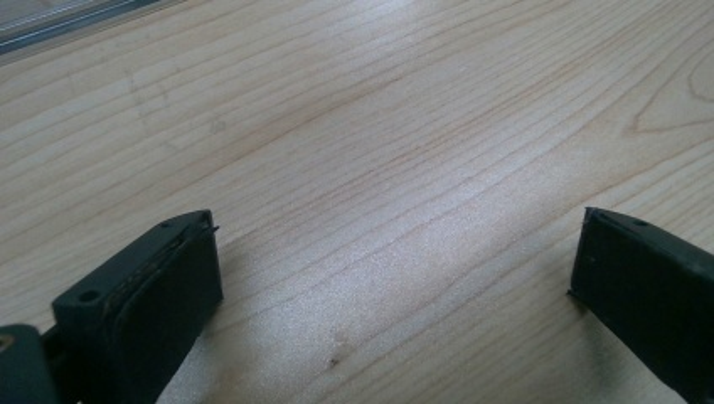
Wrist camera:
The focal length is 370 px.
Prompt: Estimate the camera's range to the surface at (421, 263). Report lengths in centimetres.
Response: 9.9 centimetres

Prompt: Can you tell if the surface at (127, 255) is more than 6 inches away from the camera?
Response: no

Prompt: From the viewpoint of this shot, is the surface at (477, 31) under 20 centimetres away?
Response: yes

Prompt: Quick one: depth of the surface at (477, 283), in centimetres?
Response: 9.7 centimetres

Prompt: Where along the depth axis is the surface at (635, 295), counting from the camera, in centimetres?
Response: 6.8 centimetres

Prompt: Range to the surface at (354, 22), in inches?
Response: 5.5 inches

